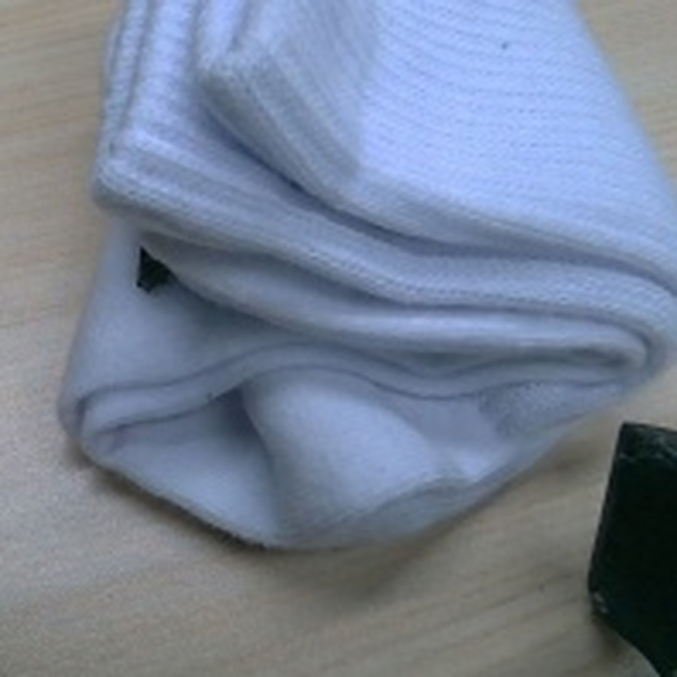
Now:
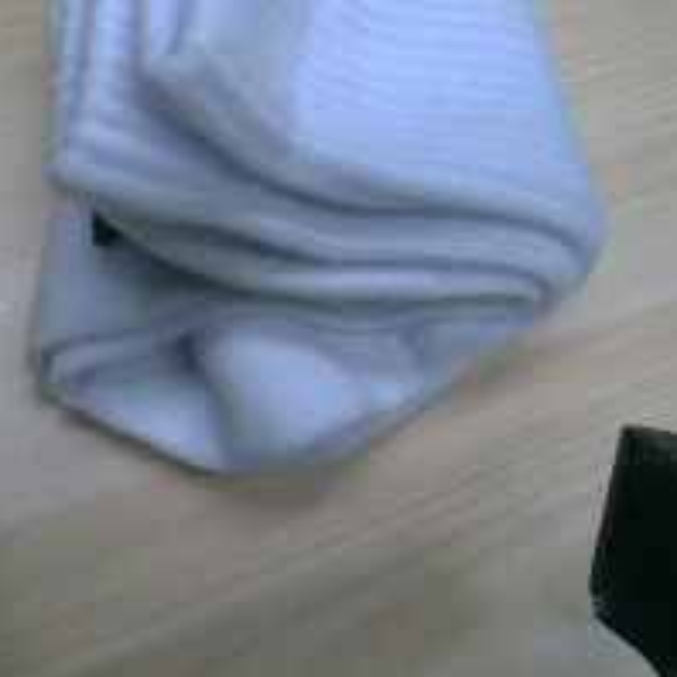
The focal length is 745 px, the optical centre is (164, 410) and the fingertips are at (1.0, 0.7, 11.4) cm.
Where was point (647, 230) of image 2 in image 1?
out of view
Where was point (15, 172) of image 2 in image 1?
[63, 232]
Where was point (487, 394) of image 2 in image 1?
[584, 476]
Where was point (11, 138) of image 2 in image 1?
[62, 200]
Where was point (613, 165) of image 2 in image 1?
out of view
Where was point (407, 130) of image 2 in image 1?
[484, 168]
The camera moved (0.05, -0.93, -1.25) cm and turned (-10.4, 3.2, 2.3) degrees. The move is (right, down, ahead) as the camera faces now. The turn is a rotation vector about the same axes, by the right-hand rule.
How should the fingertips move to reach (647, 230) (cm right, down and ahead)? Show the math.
In image 1: out of view, so can't triangulate
Estimated depth ≈ 12.8 cm
Right of the camera = (x - centre x) × depth / focal length = (647 - 164) × 12.8 / 745 = 8.3 cm
Down from the camera = (y - centre y) × depth / focal length = (230 - 410) × 12.8 / 745 = -3.1 cm
Offset = (right, down, depth) - fingertips = (8.3, -3.1, 12.8) - (1.0, 0.7, 11.4) = (7.3, -3.8, 1.4) cm
Between the fingers? no
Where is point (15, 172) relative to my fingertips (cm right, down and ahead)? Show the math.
In image 1: (63, 232)
Lens distortion: small
Corrected for the turn = (63, 232) rotated by (10.4, -3.2, -2.3) degrees = (2, 84)
Disparity in y = 84 - 172 = -88 px
Pixels from centre = 84 - 410 = -326 px
Depth = (focal length × move down - pixels from centre × move ahead) / disparity = (745 × (-0.93) - (-326) × (-1.25)) / (-88) = (-692.85 - 407.5) / (-88) = -1100.35 / (-88) = 12.5 cm
Right of the camera = (x - centre x) × depth / focal length = (15 - 164) × 12.5 / 745 = -2.5 cm
Down from the camera = (y - centre y) × depth / focal length = (172 - 410) × 12.5 / 745 = -4.0 cm
Offset = (right, down, depth) - fingertips = (-2.5, -4.0, 12.5) - (1.0, 0.7, 11.4) = (-3.5, -4.7, 1.1) cm
Between the fingers? no
